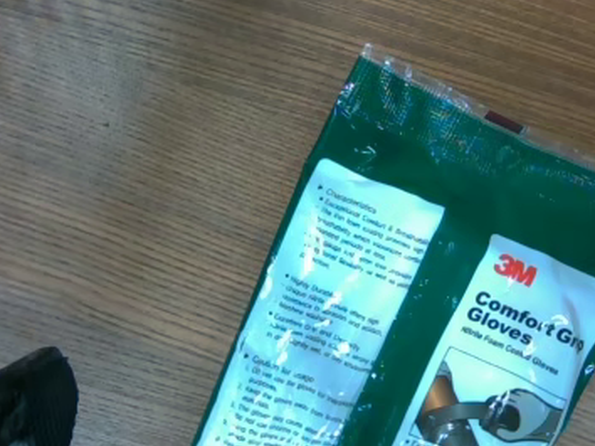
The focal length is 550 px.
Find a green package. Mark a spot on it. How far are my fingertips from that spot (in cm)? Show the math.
Where the fingertips would meet: pixel (354, 378), depth ~ 9.5 cm
Green package: pixel (464, 244), depth ~ 20.8 cm
Ahead = object depth - fingertip depth = 20.8 - 9.5 = 11.3 cm
Right of the fingertips ~ 4.1 cm
Down from the fingertips ~ -1.1 cm
Straight-line distance = sqrt(ahead**2 + right**2 + down**2) = sqrt(11.3**2 + 4.1**2 + (-1.1)**2) = 12.1 cm
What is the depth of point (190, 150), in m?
0.213
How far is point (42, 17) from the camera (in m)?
0.209
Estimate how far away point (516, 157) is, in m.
0.214
